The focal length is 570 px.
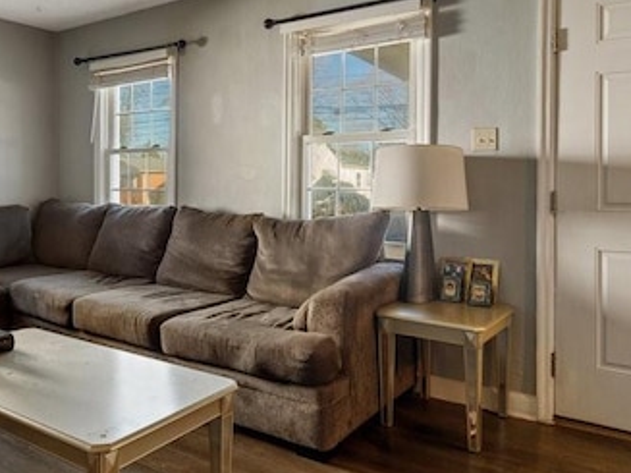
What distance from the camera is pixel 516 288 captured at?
285cm

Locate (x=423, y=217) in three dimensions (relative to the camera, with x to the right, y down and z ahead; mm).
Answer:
(497, -102, 2771)

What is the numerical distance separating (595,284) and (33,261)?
144 inches

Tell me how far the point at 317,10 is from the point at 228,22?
2.25ft

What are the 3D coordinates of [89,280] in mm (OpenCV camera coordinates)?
(-1424, 275, 3432)

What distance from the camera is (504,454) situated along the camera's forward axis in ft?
8.08

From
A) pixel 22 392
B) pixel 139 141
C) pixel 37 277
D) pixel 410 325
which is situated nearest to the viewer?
pixel 22 392

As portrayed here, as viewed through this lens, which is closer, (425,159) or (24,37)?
(425,159)

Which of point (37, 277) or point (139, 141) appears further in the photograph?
point (139, 141)

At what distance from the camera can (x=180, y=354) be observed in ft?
8.51

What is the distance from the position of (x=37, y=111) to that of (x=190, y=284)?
232cm

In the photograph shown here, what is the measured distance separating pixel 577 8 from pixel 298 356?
77.6 inches

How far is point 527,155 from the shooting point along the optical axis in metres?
2.77

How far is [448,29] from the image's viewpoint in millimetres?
2895

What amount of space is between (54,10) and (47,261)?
1.88m

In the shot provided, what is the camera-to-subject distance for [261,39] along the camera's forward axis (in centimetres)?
345

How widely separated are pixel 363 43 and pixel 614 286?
1691 mm

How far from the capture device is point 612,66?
2587 mm

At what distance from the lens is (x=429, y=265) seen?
9.23 feet

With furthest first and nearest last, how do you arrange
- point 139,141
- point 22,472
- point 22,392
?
point 139,141 → point 22,472 → point 22,392

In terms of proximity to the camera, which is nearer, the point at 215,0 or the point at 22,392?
the point at 22,392

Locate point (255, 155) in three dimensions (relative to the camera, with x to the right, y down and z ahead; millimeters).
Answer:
(-393, -525, 3563)

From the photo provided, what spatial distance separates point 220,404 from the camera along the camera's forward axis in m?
1.77
